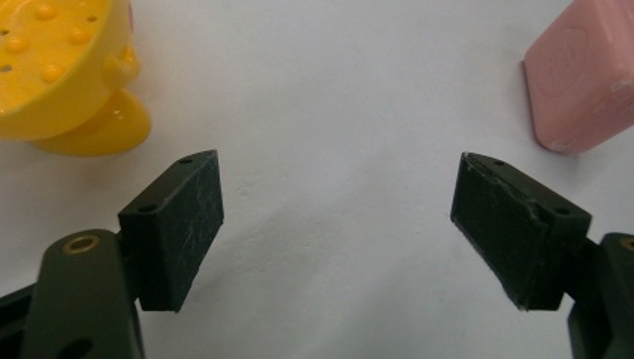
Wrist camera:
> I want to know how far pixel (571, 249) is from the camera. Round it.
In this image, the depth of pixel (571, 249) is roughly 7 cm.
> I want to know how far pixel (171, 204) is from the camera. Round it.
In this image, the depth of pixel (171, 204) is roughly 8 cm.
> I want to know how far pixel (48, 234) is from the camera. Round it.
In this image, the depth of pixel (48, 234) is roughly 12 cm.
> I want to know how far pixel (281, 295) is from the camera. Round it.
In this image, the depth of pixel (281, 295) is roughly 12 cm.
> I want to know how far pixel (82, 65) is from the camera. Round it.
In this image, the depth of pixel (82, 65) is roughly 9 cm.
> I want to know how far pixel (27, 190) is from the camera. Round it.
In this image, the depth of pixel (27, 190) is roughly 12 cm.
